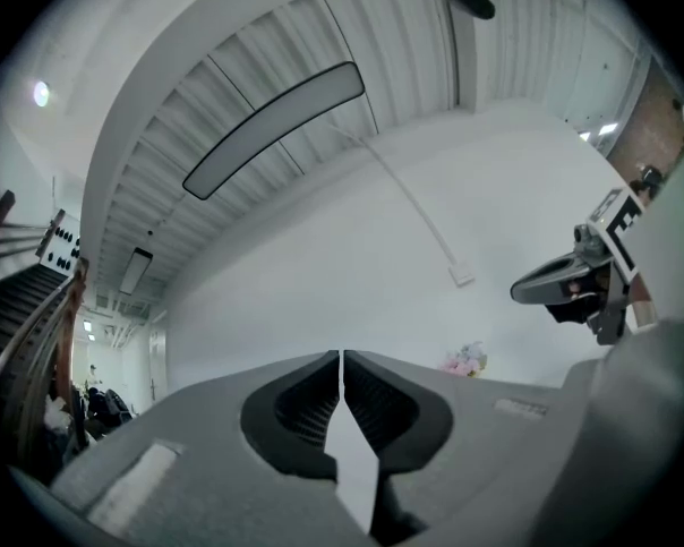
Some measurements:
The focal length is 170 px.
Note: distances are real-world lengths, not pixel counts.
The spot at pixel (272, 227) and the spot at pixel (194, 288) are 125.1 cm apart.
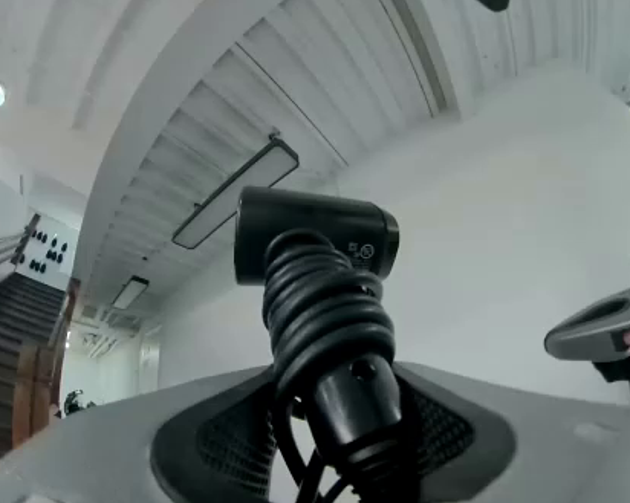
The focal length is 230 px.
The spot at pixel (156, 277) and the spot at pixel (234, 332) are 177.0 cm apart.
